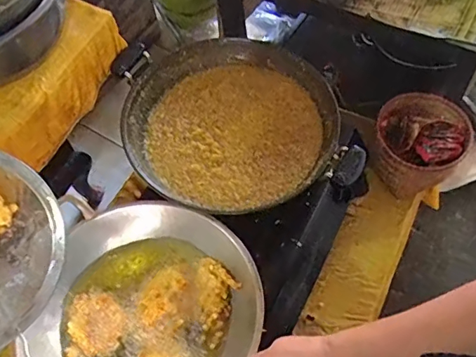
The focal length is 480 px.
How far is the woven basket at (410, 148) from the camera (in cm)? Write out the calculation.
Opposite edges: (411, 92), (411, 197)
Actual span ≈ 22.6 cm
Span in pixels = 197 - 92 = 105 px
Depth = focal length * actual span / span in pixels = 480 * 22.6 / 105 = 103.3 cm
